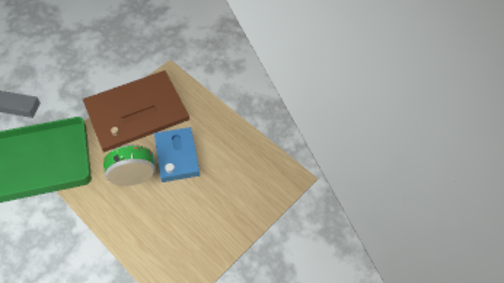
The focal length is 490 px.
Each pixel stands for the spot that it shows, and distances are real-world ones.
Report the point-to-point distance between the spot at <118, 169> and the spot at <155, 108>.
0.179 m
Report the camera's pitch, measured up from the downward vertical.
32°
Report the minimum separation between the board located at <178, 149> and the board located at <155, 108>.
0.011 m
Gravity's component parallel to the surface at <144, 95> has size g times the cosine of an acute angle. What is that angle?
90°
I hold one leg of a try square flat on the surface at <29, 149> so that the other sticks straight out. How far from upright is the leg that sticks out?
0°
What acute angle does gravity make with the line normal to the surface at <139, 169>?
89°
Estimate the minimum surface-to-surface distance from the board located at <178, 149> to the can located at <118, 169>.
0.011 m
